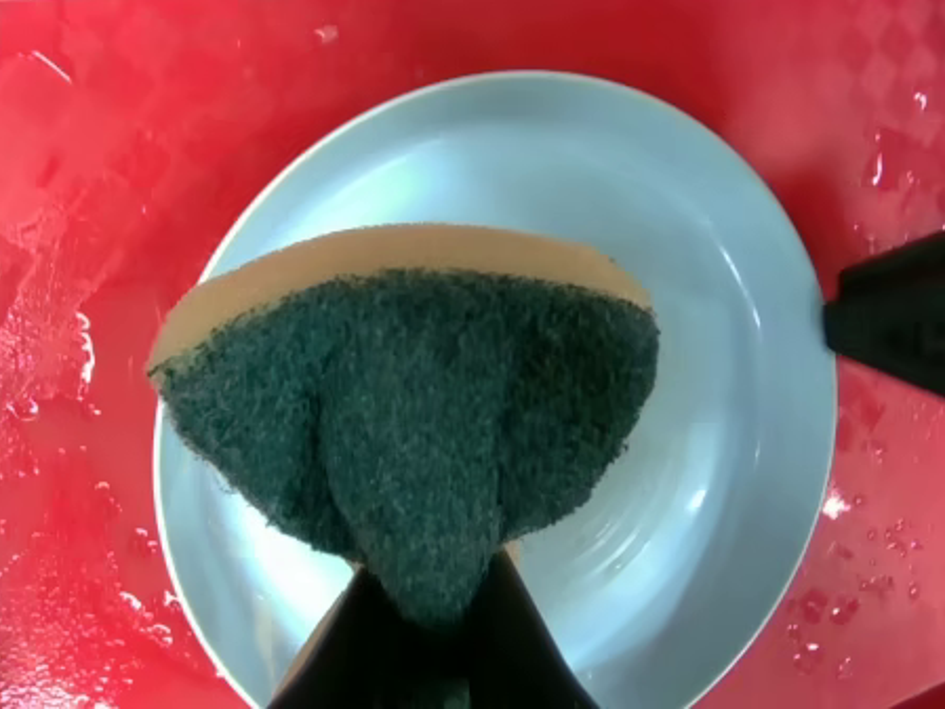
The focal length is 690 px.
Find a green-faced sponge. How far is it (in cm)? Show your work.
Location: (407, 426)
Endpoints: (270, 521), (537, 238)
Span in pixels = √((537 - 270)² + (521 - 238)²) = 389 px
Real span ≈ 4.6 cm
Distance from the camera = focal length × real span / span in pixels = 690 × 4.6 / 389 = 8.2 cm
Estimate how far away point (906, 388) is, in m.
0.233
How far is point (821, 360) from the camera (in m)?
0.195
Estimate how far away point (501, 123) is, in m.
0.170
